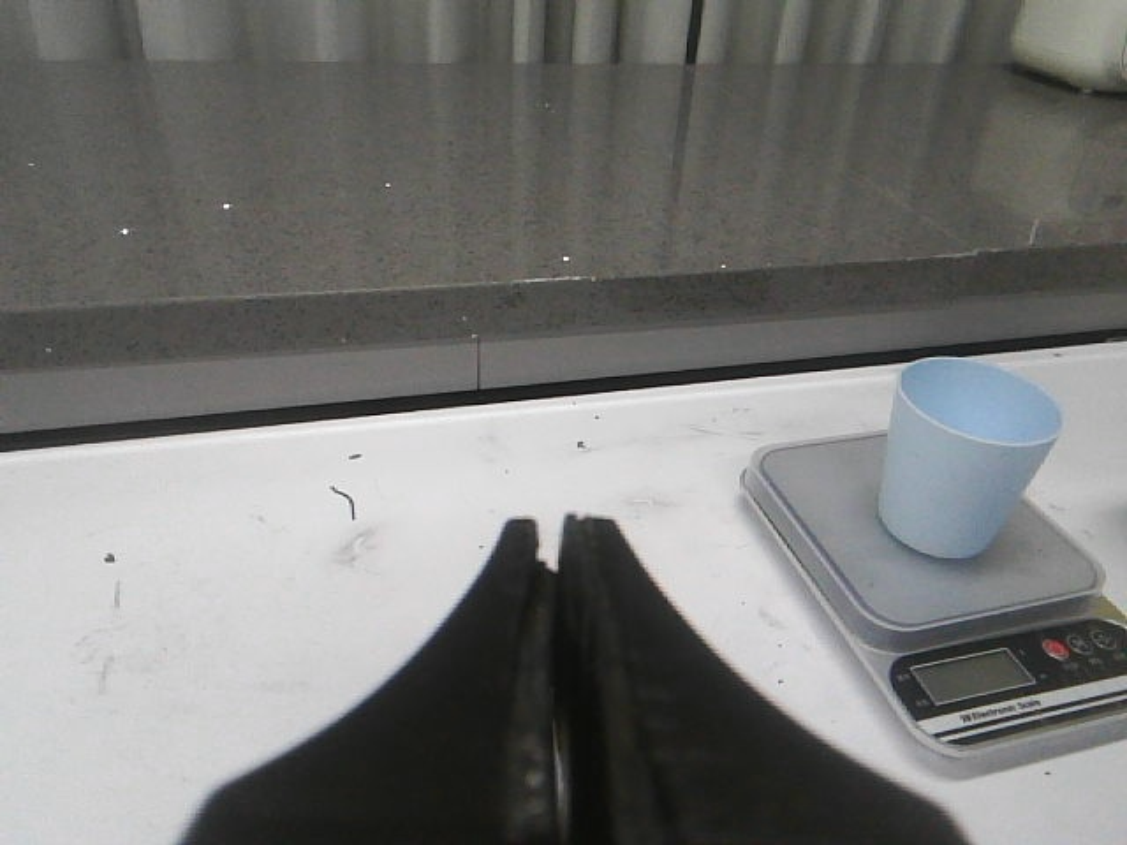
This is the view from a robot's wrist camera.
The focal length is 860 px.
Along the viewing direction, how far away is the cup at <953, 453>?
398 millimeters
